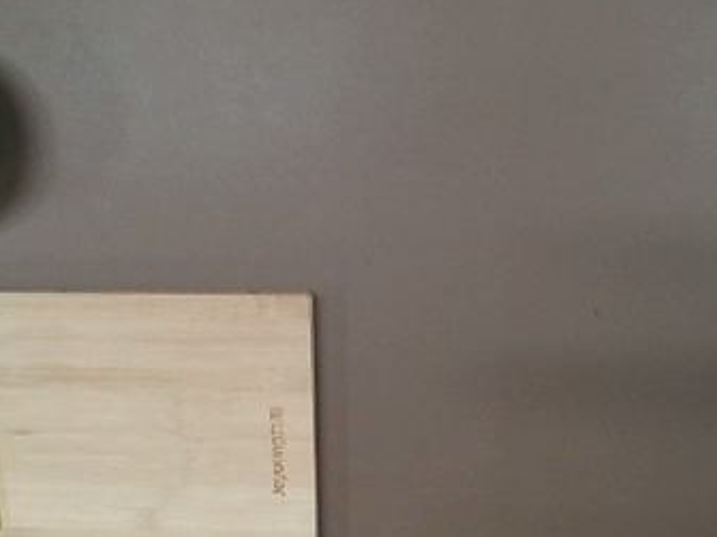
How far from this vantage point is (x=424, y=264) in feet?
1.969

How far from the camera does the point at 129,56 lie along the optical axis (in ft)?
1.962

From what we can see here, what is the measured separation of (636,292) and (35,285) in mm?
443

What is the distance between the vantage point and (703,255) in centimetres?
58.3

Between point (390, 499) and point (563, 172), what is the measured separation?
27.5cm

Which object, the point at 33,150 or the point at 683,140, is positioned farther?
the point at 33,150

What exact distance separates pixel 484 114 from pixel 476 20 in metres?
0.064

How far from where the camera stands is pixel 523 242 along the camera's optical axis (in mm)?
592

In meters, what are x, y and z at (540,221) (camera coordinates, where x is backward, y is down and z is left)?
(-0.589, -0.033, -0.130)

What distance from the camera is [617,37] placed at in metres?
0.568

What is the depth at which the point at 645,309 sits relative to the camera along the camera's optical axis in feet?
1.940

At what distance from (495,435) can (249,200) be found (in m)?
0.251

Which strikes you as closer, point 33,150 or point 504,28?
point 504,28

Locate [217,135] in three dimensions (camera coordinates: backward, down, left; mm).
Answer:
(-600, -94, 100)

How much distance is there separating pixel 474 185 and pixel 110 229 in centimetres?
26.7

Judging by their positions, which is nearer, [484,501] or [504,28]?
[504,28]

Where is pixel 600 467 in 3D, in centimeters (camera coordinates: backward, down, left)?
(-60.9, 14.9, -18.1)

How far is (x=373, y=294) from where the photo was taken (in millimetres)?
606

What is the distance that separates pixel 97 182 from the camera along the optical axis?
2.008 feet

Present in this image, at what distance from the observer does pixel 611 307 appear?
59.3 cm

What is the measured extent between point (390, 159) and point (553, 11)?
149mm
